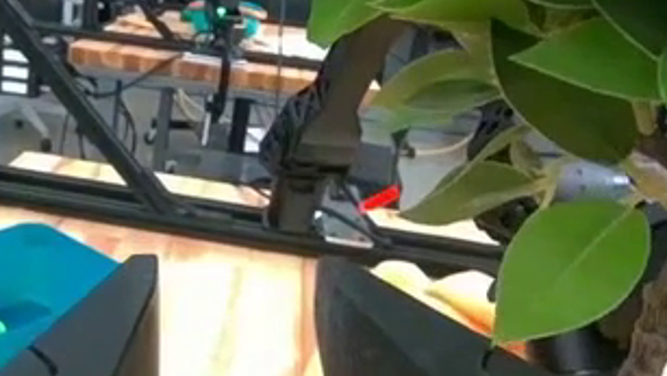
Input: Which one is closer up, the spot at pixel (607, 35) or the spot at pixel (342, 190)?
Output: spot at pixel (607, 35)
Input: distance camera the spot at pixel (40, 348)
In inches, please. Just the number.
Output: 2.8
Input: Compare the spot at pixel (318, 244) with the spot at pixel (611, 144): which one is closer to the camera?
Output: spot at pixel (611, 144)
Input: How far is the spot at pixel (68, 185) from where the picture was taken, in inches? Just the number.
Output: 30.6
